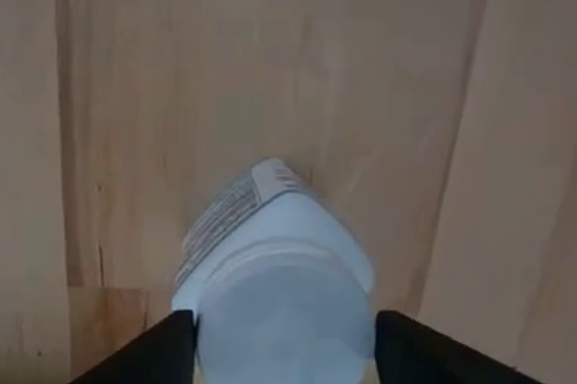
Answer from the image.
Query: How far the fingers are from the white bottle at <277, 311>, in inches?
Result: 0.4 in
